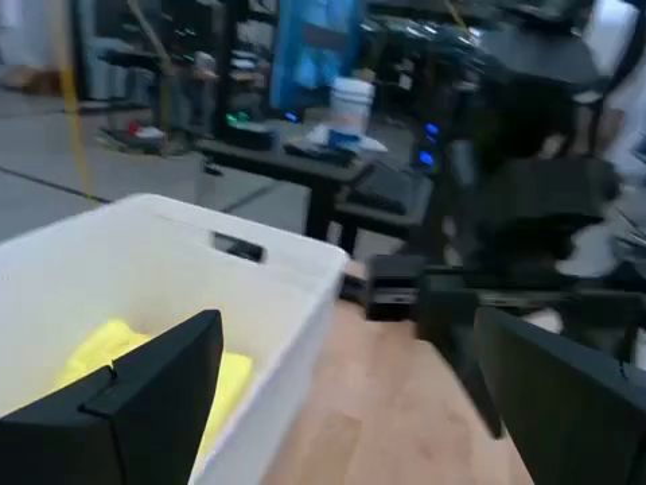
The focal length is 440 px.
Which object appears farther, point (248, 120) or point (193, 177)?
point (193, 177)

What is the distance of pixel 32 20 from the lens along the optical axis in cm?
545.7

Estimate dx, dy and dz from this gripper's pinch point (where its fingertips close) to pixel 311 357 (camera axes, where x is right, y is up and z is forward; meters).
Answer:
(-0.020, -0.116, 0.404)

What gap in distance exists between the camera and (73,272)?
0.490m

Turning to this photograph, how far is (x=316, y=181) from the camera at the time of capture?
1.188 meters

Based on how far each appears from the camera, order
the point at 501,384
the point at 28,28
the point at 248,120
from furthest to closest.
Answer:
the point at 28,28, the point at 248,120, the point at 501,384

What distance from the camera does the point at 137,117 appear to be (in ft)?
16.801

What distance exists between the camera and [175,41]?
15.142ft

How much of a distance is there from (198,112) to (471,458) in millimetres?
5130

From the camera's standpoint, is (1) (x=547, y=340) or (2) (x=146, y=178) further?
(2) (x=146, y=178)

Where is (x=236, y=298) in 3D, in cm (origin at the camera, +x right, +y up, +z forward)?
(-11.9, -7.6, 59.0)

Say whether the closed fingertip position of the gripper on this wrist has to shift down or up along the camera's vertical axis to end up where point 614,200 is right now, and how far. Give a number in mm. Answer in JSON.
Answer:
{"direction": "up", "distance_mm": 41}

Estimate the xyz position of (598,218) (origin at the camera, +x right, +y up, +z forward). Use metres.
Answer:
(0.137, 0.012, 0.222)

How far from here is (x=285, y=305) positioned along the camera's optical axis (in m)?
0.568

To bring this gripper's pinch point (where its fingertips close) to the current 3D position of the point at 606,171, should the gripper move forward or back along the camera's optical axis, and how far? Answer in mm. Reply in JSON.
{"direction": "forward", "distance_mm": 114}

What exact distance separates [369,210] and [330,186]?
0.406 feet

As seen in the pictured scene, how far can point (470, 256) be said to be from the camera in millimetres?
268

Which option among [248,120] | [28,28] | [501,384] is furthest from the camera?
[28,28]

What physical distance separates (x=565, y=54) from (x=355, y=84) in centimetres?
107.0

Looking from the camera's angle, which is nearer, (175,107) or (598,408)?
(598,408)

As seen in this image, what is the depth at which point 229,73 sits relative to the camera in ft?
4.000

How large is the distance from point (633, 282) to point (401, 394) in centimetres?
43.9

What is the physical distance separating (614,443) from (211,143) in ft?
4.270

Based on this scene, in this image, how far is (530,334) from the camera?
0.089 meters

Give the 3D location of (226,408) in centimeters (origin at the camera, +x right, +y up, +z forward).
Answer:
(-12.2, -20.9, 53.9)

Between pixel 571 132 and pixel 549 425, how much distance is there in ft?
0.738

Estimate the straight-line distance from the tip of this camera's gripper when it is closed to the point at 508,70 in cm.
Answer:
20.2
